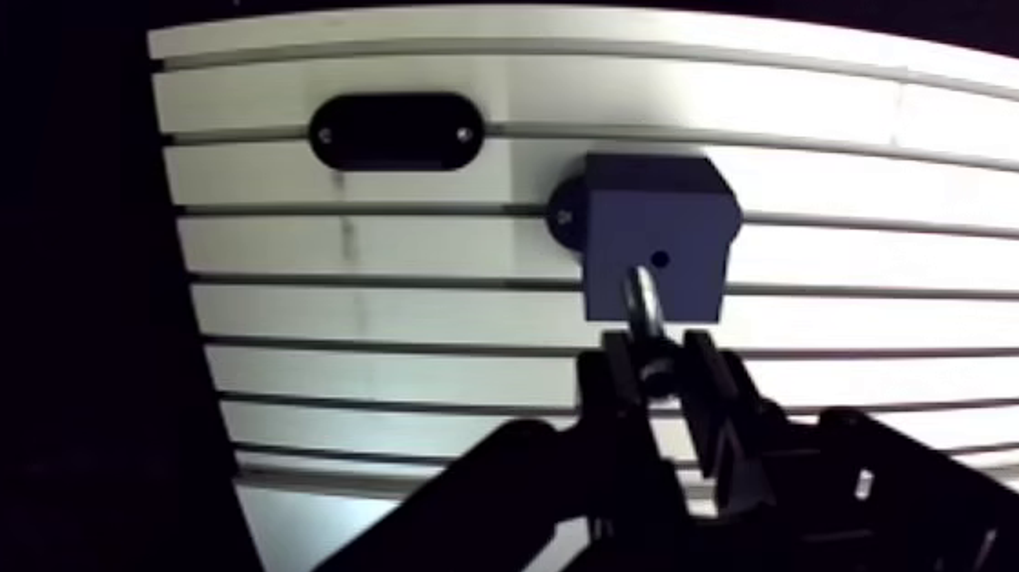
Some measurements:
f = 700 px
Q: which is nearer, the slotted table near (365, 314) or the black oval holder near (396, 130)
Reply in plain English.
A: Comparing the slotted table near (365, 314) with the black oval holder near (396, 130), the nearer to the camera is the black oval holder.
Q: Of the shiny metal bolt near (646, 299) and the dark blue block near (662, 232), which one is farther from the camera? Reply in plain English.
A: Seen from the camera, of the dark blue block near (662, 232) and the shiny metal bolt near (646, 299) the further one is the dark blue block.
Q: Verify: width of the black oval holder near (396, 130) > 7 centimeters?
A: no
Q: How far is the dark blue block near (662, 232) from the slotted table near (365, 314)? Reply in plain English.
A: From the dark blue block near (662, 232) to the slotted table near (365, 314) it is 8 inches.
